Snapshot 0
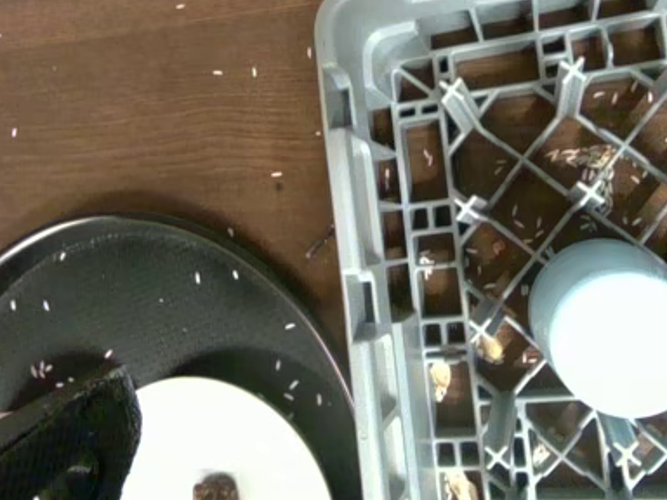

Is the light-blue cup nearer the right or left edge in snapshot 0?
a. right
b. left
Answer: a. right
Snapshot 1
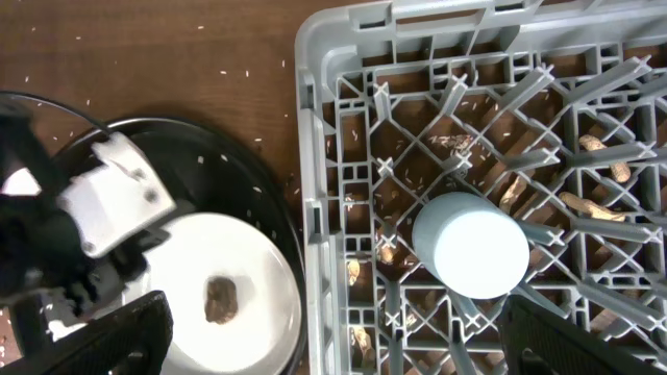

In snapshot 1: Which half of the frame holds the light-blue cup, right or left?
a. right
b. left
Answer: a. right
